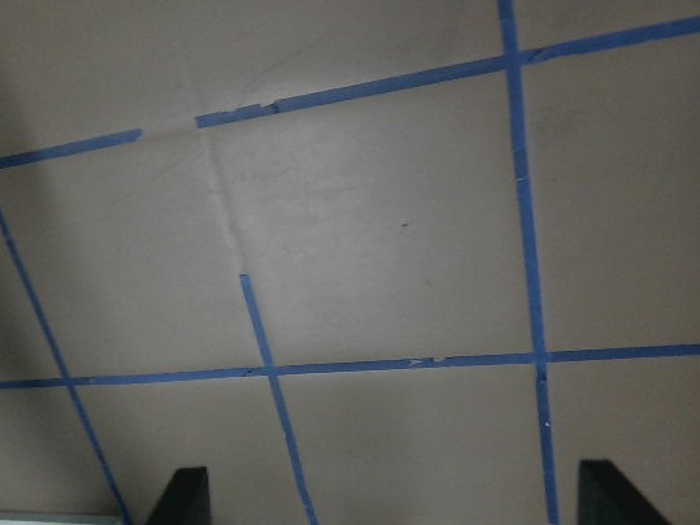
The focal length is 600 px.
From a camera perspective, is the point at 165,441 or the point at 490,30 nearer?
the point at 490,30

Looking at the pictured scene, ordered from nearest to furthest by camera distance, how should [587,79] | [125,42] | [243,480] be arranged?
[587,79] < [125,42] < [243,480]

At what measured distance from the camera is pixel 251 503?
0.66m

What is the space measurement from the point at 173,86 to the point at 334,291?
216 mm

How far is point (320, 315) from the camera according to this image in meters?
0.54

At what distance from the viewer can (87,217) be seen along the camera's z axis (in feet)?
1.83

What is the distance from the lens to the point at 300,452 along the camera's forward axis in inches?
24.19

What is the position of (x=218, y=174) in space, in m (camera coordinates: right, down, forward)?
(-0.111, -0.074, 0.509)

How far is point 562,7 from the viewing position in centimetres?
39.9

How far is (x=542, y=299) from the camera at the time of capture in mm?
487

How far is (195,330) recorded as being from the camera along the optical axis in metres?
0.58

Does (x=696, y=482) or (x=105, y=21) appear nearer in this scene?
(x=105, y=21)

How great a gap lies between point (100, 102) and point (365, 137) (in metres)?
0.23

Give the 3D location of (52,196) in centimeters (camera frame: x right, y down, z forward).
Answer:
(-27.6, -6.1, 55.8)

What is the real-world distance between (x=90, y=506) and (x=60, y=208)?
386mm

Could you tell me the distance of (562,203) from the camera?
1.484ft

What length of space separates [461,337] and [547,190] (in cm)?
14.5

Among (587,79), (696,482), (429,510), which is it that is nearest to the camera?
(587,79)

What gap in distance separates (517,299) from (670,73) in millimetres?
196

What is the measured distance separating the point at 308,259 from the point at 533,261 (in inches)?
7.31

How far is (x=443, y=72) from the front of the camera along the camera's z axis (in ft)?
1.42

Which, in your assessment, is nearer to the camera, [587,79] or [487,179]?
[587,79]

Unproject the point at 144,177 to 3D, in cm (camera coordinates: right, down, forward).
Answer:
(-17.9, -7.4, 52.6)
